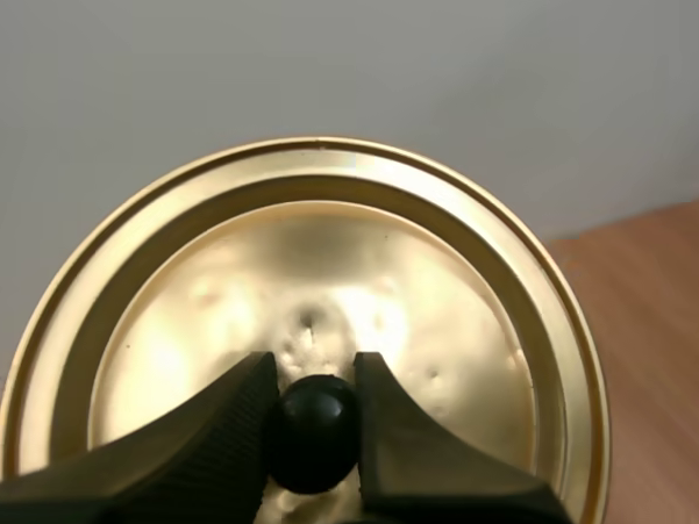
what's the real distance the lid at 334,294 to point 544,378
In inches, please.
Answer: 2.9in
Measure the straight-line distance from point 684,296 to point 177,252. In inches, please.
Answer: 21.4in
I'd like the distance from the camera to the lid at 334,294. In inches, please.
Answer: 5.9in
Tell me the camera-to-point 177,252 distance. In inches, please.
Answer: 5.9in
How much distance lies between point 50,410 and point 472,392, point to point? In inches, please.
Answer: 4.9in
